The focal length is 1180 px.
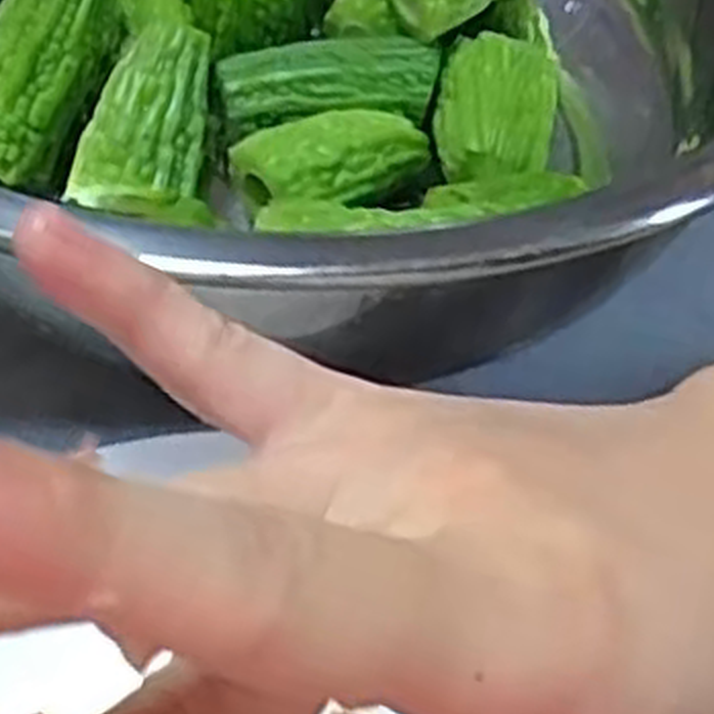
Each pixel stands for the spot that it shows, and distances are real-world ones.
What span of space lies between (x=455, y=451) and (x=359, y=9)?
0.264m

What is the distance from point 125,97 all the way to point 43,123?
34mm

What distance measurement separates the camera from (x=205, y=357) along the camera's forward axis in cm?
17.1

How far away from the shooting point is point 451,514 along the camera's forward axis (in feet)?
0.498

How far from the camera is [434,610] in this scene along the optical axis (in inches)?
5.26

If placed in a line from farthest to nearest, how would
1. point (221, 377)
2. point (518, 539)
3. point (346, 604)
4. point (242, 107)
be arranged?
1. point (242, 107)
2. point (221, 377)
3. point (518, 539)
4. point (346, 604)

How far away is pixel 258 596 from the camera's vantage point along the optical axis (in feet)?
0.398

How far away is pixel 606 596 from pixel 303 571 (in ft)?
0.145

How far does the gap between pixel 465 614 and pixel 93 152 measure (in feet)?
0.767

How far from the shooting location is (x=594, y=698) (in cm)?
14.5

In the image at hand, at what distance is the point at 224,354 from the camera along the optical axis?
0.565ft

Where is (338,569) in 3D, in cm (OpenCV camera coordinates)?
(-0.2, 2.2, 12.9)

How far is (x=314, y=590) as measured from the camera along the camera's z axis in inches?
4.95

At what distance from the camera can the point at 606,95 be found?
1.308 ft

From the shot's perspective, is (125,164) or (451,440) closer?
(451,440)

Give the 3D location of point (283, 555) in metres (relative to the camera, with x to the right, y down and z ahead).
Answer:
(-0.008, 0.020, 0.125)

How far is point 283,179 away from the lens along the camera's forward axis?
0.332 meters

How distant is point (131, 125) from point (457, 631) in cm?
23.2

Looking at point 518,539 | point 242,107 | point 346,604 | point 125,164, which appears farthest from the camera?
point 242,107

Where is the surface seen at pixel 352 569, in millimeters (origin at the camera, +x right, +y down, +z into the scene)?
(0, 22, 130)

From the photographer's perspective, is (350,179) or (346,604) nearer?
(346,604)

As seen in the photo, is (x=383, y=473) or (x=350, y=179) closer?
(x=383, y=473)

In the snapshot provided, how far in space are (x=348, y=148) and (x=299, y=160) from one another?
1.6cm
